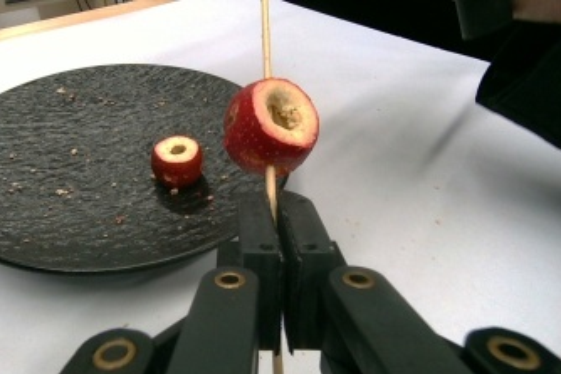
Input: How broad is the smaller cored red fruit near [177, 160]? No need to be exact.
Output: Approximately 31 mm.
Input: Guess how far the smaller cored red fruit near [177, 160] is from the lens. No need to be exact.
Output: Approximately 205 mm.
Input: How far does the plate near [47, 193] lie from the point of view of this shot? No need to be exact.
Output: Approximately 202 mm.
